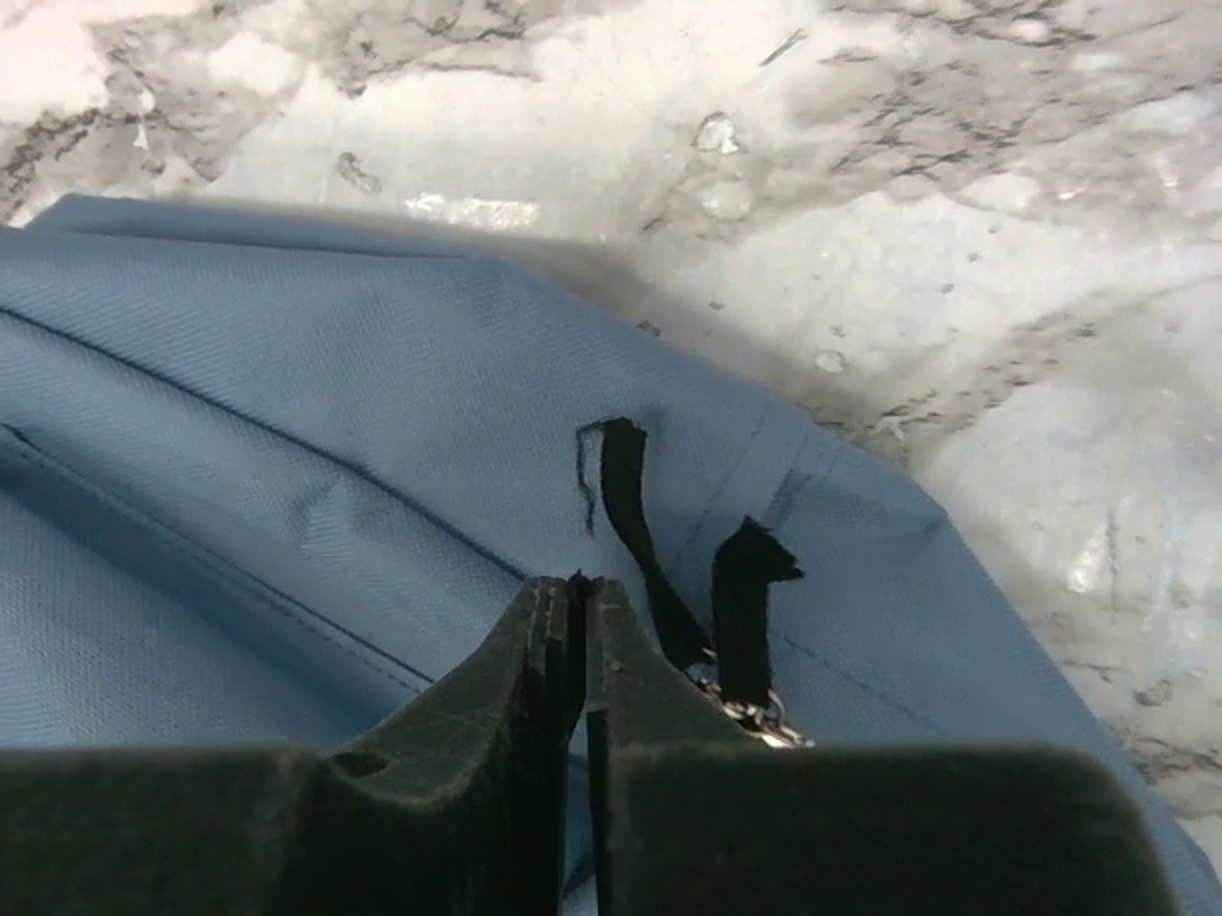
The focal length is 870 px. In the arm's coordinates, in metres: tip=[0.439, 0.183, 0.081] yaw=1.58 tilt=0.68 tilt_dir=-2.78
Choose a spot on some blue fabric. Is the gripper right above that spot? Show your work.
Blue fabric: pixel (167, 439)
Going straight down, the gripper lands at: (636, 531)
Error right in the picture ≈ -0.111 m
Error up in the picture ≈ 0.017 m
Picture right, in the arm's axes = (cos(yaw), sin(yaw)) = (cos(1.58), sin(1.58)) = (-0.009, 1.000)
Picture up, in the arm's axes = (-sin(yaw), cos(yaw)) = (-1.000, -0.009)
Move = error right × picture right + error up × picture up = -0.111 × (-0.009, 1.000) + 0.017 × (-1.000, -0.009) = (-0.016, -0.111) m
Goal = tip + move = (0.439, 0.183) + (-0.016, -0.111) = (0.423, 0.072) m
Distance to move = √((-0.016)² + (-0.111)²) = 0.112 m
Lined up (within 0.02 m)? 0.112 ≥ 0.02, so no
